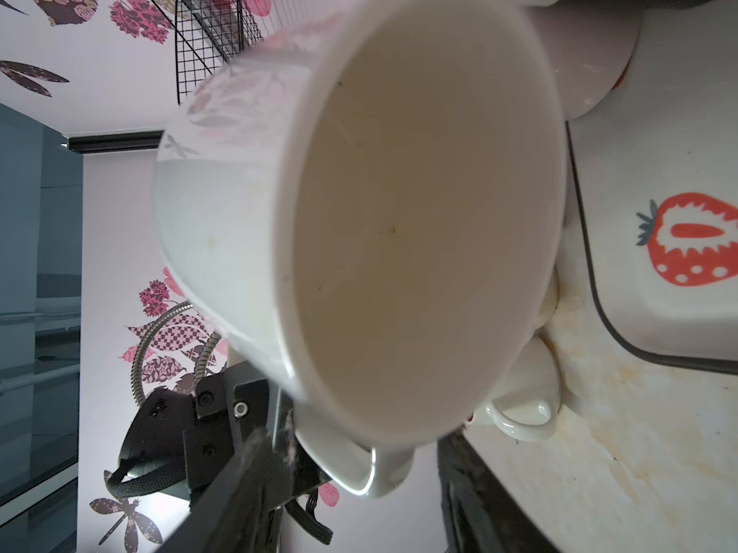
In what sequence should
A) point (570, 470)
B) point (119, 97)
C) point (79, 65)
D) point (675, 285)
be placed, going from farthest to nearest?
point (119, 97) → point (79, 65) → point (570, 470) → point (675, 285)

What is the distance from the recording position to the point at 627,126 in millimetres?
205

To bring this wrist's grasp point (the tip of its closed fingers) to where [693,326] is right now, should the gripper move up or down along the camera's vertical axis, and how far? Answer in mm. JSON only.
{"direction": "up", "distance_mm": 22}

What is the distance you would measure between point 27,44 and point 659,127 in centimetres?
86.6

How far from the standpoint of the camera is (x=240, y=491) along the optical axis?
0.229 feet

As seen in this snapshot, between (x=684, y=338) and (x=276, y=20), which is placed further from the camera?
(x=276, y=20)

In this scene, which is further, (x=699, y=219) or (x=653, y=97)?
(x=653, y=97)

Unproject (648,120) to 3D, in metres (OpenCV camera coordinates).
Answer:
(0.166, -0.088, 0.189)

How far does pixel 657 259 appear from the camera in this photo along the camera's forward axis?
191 mm

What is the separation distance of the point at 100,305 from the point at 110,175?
0.316 m

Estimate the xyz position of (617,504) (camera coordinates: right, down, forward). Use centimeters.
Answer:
(18.0, 15.5, 24.2)

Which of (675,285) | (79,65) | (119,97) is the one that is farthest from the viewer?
(119,97)

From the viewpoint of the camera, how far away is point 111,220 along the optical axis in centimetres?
76.2

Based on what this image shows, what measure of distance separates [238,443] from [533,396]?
10.17 inches

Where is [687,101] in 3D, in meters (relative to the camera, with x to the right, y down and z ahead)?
(0.165, -0.085, 0.166)

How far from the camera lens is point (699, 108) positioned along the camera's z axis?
161mm

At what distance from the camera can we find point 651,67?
18.4 cm

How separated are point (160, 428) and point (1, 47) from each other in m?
0.739

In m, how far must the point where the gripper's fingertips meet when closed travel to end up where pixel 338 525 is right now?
0.812

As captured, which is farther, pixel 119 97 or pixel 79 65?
pixel 119 97

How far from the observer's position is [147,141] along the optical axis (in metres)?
0.738

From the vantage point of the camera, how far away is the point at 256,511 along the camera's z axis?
80 mm

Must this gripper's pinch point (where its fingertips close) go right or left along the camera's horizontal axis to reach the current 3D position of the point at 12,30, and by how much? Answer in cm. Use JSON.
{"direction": "left", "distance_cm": 57.9}

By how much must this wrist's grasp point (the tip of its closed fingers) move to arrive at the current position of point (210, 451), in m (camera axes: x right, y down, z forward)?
(-0.077, 0.039, 0.066)

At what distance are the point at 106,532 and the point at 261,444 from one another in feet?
3.459

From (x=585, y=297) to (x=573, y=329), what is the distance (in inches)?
1.31

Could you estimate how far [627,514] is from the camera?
0.764ft
